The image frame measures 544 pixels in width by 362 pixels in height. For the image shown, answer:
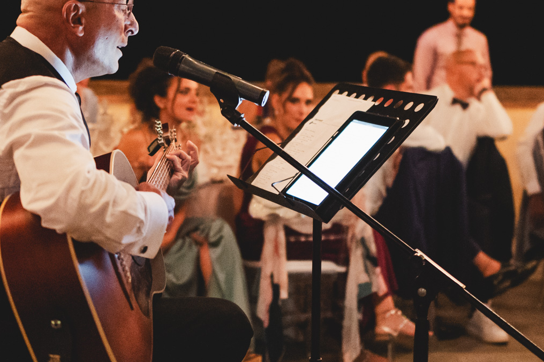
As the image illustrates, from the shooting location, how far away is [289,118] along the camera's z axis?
3628mm

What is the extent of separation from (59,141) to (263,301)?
1.96 meters

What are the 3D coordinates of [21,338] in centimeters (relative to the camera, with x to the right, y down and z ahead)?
(-51, 32, 155)

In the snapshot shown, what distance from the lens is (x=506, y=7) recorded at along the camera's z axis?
8.39 meters

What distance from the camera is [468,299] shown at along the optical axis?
164 cm

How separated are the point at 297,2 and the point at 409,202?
17.9 ft

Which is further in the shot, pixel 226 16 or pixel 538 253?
pixel 226 16

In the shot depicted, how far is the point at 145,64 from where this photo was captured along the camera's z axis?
11.1ft

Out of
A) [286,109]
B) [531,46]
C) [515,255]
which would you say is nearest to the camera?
[286,109]

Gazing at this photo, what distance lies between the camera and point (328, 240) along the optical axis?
11.2 feet

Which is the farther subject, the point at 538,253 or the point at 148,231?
the point at 538,253

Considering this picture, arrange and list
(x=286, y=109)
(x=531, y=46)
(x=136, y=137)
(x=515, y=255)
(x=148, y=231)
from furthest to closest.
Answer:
(x=531, y=46)
(x=515, y=255)
(x=286, y=109)
(x=136, y=137)
(x=148, y=231)

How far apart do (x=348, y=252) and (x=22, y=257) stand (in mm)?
2189

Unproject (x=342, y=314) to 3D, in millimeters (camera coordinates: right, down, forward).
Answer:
(315, 596, 3560)

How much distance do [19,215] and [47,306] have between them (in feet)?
0.59

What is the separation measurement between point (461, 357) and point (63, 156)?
8.95 feet

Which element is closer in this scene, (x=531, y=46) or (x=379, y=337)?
(x=379, y=337)

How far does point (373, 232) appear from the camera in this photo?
11.5 ft

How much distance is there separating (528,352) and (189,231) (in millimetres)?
1740

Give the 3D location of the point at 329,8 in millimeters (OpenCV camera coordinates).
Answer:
(646, -1951, 8715)

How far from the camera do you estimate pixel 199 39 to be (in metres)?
8.57

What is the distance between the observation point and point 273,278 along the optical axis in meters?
3.29

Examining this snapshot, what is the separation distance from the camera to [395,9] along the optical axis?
8661 millimetres
